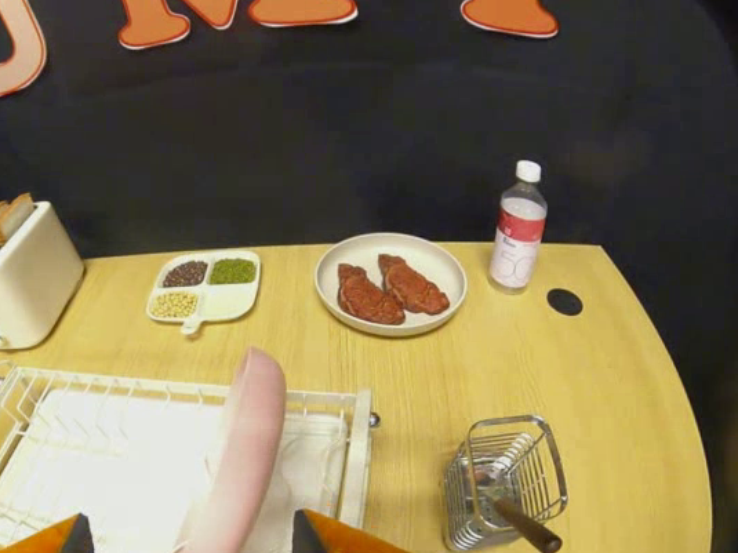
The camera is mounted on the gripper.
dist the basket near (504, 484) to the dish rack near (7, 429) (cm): 51
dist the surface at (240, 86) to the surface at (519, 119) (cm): 40
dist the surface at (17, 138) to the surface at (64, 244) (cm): 27
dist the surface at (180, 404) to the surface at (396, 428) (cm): 22
